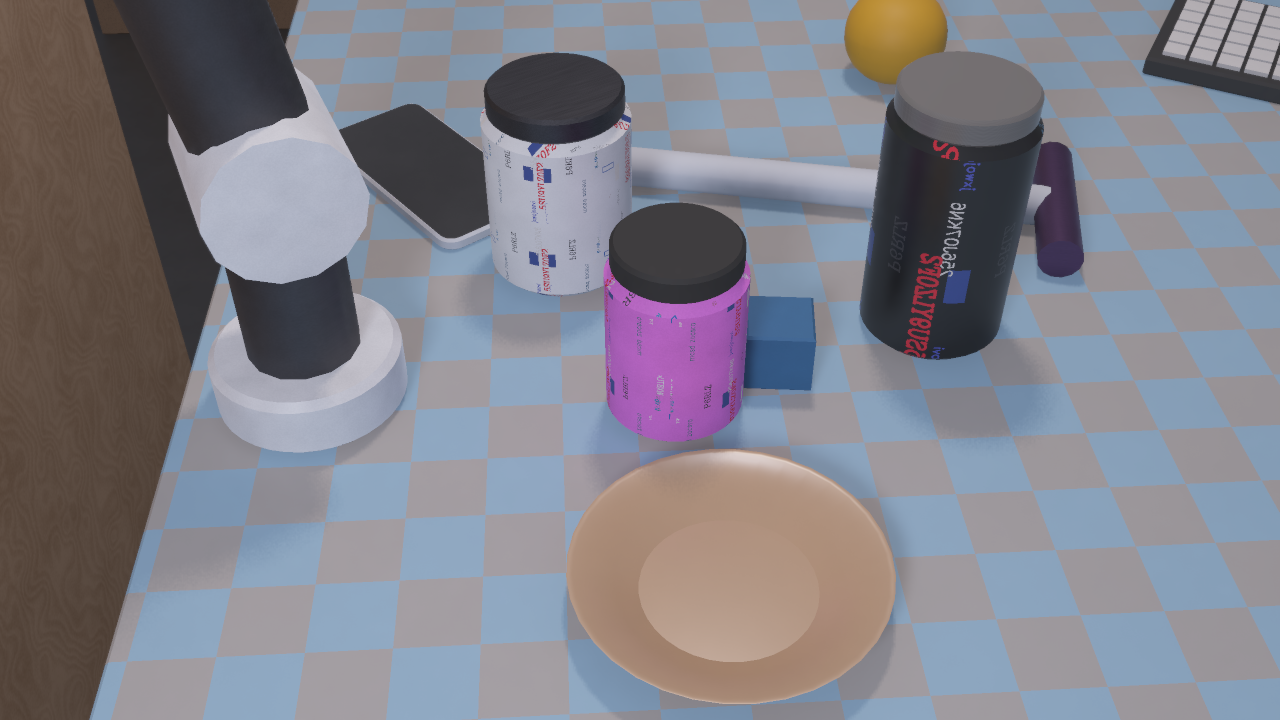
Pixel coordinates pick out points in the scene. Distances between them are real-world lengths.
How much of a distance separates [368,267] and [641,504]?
0.26 meters

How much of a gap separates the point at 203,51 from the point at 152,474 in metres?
0.81

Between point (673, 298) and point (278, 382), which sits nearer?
point (673, 298)

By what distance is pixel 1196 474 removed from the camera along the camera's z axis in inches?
26.82

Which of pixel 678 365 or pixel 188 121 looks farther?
pixel 678 365

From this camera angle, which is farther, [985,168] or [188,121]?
[985,168]

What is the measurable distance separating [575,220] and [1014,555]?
29.5cm

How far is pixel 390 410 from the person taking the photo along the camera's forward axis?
2.319ft

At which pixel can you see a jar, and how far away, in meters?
[950, 202], 0.673 meters

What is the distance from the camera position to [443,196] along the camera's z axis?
0.85 m

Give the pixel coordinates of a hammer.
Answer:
(859, 187)

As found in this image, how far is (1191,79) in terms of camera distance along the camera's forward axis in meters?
0.97

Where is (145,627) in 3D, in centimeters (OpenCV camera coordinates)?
(-22.4, 12.1, 61.0)

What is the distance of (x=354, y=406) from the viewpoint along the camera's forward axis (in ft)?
2.24

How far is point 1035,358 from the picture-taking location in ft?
2.46

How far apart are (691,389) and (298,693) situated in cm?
23.3

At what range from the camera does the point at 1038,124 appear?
67.6 centimetres

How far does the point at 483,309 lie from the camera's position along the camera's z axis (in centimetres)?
78.2

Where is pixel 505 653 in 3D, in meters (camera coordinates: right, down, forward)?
(-0.060, 0.130, 0.599)
